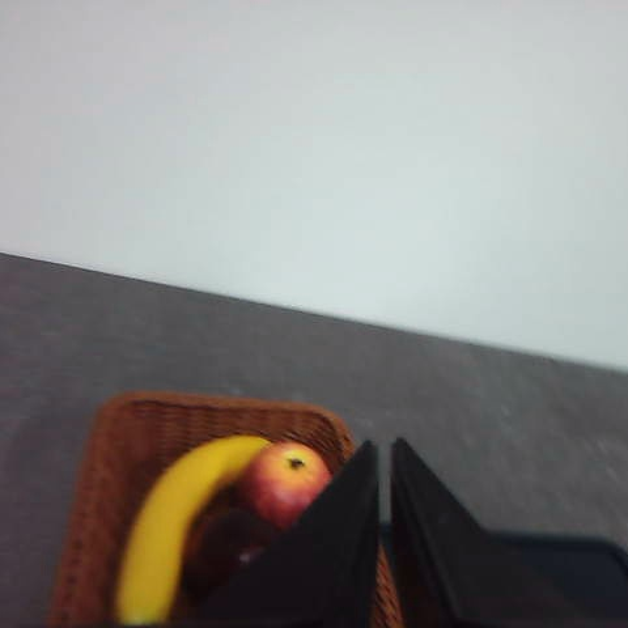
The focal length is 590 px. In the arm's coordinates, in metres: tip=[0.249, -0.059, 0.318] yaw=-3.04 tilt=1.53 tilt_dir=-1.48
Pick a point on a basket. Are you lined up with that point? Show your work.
Basket: at (144, 431)
Where the gripper would land if lowered straight down: below the image
Offset right in the image ≈ -0.125 m
Offset up in the image ≈ 0.290 m
Image right, in the arm's axes = (cos(yaw), sin(yaw)) = (cos(-3.04), sin(-3.04)) = (-0.995, -0.101)
Image up, in the arm's axes = (-sin(yaw), cos(yaw)) = (0.101, -0.995)
Move = offset right × image right + offset up × image up = -0.125 × (-0.995, -0.101) + 0.290 × (0.101, -0.995) = (0.154, -0.276) m
Target = tip + move = (0.249, -0.059) + (0.154, -0.276) = (0.403, -0.335) m
Length of the move = √(0.154² + (-0.276)²) = 0.316 m
Lined up (within 0.02 m)? 0.316 ≥ 0.02, so no
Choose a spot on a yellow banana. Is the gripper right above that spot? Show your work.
Yellow banana: at (149, 572)
Where the gripper would land if lowered straight down: below the image
Offset right in the image ≈ -0.076 m
Offset up in the image ≈ 0.165 m
Image right, in the arm's axes = (cos(yaw), sin(yaw)) = (cos(-3.04), sin(-3.04)) = (-0.995, -0.101)
Image up, in the arm's axes = (-sin(yaw), cos(yaw)) = (0.101, -0.995)
Move = offset right × image right + offset up × image up = -0.076 × (-0.995, -0.101) + 0.165 × (0.101, -0.995) = (0.092, -0.156) m
Target = tip + move = (0.249, -0.059) + (0.092, -0.156) = (0.341, -0.215) m
Length of the move = √(0.092² + (-0.156)²) = 0.181 m
Lined up (within 0.02 m)? 0.181 ≥ 0.02, so no
